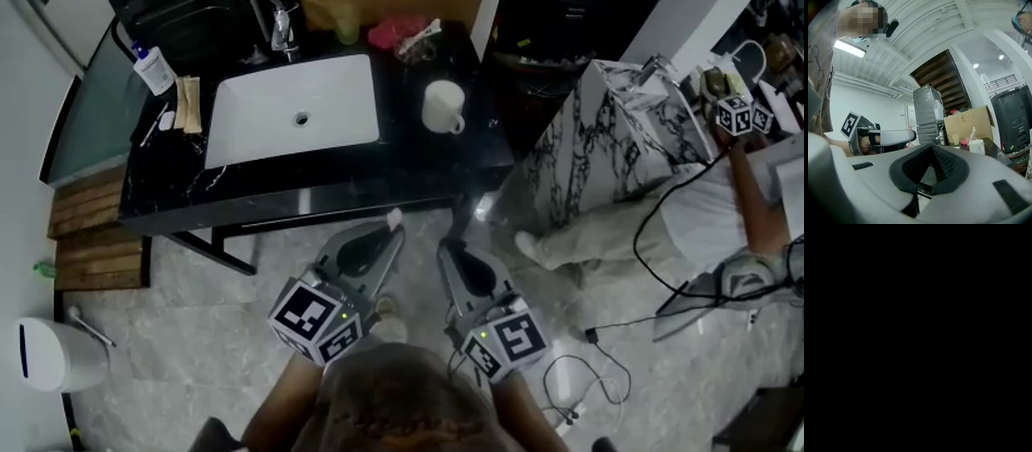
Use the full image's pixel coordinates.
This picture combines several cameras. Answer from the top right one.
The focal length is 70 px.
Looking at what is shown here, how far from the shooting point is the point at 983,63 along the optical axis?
9.432 ft

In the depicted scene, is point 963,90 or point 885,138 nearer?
point 885,138

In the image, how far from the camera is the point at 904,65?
1.69 m

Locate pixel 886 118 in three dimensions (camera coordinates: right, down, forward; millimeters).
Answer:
(-1274, 235, 2399)

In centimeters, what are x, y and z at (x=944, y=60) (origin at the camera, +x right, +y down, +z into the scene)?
(59.3, -135.4, 136.6)

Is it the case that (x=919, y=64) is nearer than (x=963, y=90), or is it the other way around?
(x=919, y=64)

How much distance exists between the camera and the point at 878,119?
86.11 inches

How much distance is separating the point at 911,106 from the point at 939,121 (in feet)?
8.03

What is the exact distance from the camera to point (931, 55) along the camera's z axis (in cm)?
122.1

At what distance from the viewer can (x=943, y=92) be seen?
7.050ft

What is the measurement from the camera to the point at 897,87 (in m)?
2.26

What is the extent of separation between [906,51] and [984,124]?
81.61 inches

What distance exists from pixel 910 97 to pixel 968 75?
116.37 inches

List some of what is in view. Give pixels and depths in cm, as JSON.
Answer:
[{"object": "cup", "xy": [977, 147], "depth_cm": 23.1}]

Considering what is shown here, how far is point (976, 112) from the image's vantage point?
21.31 inches

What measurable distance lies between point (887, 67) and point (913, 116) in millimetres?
2327

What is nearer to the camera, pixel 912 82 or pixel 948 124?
pixel 948 124

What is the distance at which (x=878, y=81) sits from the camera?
84.35 inches
